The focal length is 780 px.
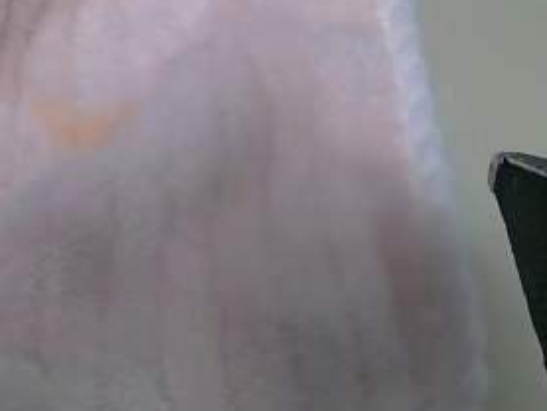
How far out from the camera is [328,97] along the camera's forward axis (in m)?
0.18

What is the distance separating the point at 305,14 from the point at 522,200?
10.3 cm

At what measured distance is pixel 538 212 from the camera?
9.8 centimetres

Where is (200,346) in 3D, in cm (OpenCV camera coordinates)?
(-1.3, 2.5, 13.8)

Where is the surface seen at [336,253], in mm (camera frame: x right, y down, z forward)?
(12, 9, 156)

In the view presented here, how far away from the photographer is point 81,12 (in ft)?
0.57

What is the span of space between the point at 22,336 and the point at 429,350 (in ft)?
0.24

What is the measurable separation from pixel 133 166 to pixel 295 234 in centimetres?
3.5

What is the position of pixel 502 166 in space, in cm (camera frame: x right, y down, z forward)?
(2.9, -0.5, 10.7)

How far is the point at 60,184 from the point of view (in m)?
0.15

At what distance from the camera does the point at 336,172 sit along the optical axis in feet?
0.56

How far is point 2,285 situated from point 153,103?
0.05 meters

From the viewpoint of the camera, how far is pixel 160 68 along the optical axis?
17.4 centimetres

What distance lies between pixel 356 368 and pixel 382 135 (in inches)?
2.30

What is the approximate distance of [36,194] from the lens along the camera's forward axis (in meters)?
0.15

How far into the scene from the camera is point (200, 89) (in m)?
0.17

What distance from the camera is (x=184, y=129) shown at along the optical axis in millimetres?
165
